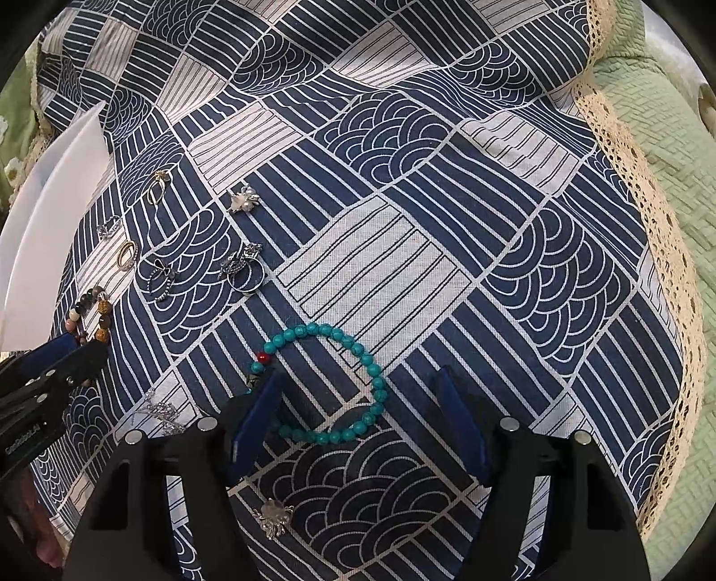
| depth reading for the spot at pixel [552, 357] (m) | 0.111 |
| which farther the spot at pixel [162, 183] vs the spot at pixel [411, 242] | spot at pixel [162, 183] |
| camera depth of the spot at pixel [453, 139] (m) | 0.150 |
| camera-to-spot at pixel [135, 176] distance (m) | 0.172 |
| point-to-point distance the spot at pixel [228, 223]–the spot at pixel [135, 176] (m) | 0.143 |
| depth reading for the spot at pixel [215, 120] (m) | 0.181 |
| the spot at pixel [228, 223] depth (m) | 0.148 |
